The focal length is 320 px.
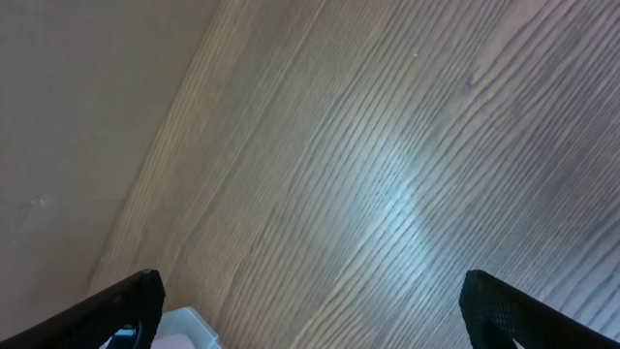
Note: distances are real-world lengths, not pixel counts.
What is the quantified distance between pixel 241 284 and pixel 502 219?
0.33 m

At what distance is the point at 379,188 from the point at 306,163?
96 millimetres

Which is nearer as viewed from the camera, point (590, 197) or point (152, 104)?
point (590, 197)

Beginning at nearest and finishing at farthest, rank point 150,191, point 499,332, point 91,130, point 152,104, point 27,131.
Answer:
point 499,332 < point 27,131 < point 91,130 < point 152,104 < point 150,191

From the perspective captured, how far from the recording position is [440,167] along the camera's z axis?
33.0 cm

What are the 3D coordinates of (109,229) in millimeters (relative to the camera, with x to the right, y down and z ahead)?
(-352, 100, 556)

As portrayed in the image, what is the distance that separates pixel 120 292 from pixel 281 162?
1.102ft

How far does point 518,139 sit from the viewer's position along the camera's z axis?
0.30 meters

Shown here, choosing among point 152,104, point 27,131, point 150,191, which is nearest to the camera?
point 27,131

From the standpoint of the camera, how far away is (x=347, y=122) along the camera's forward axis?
0.38m

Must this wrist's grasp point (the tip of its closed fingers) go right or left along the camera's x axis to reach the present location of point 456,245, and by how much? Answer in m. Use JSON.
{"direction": "right", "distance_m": 0.153}

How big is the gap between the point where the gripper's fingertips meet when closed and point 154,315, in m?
0.05

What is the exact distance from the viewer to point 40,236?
468 mm

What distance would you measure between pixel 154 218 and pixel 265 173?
22.6cm

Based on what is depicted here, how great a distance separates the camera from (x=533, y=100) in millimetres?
297

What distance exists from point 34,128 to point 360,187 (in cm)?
40.5

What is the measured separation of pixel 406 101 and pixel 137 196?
45.6 centimetres

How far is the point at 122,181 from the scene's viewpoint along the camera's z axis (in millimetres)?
521

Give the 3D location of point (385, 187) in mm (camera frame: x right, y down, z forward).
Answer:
(87, 16, 354)

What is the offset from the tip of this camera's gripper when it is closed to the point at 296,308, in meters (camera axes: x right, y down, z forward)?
(-0.013, 0.136, 0.300)

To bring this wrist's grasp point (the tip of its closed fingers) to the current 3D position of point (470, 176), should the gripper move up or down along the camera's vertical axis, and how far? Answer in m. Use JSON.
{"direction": "up", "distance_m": 0.031}

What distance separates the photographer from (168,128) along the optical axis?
0.51 meters

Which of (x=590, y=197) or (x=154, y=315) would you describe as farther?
(x=590, y=197)

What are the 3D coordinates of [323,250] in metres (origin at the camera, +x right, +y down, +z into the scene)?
(0.019, 0.094, 0.382)

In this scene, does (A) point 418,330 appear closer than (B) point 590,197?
No

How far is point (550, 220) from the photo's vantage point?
0.945 ft

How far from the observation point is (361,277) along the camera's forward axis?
36.1 centimetres
